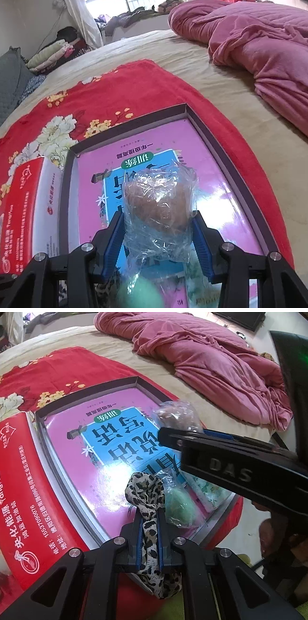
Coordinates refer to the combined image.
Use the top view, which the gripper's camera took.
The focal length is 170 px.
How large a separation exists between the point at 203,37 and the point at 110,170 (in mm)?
728

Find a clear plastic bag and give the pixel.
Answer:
(158, 202)

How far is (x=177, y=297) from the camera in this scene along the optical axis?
0.118 meters

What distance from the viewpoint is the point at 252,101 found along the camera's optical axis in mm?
295

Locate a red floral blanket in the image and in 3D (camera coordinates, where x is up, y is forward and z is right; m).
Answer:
(105, 90), at (0.199, 0.474, -0.149)

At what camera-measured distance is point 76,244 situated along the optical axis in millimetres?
181

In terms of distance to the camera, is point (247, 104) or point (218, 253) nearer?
point (218, 253)

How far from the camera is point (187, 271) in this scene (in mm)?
116

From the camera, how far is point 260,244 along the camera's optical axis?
0.128m

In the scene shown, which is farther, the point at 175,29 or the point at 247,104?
the point at 175,29

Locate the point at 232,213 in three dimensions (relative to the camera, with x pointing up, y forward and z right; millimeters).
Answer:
(-65, 163, 89)

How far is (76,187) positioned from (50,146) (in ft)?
0.646

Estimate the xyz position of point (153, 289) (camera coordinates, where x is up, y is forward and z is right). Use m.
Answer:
(-0.112, 0.105, -0.001)

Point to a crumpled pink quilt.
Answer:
[295, 63]

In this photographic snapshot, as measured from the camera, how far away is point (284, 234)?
0.126m

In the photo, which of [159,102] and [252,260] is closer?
[252,260]

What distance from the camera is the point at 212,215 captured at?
16.9cm

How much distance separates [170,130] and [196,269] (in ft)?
0.691

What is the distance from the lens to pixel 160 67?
531 millimetres

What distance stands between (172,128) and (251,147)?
0.131 meters
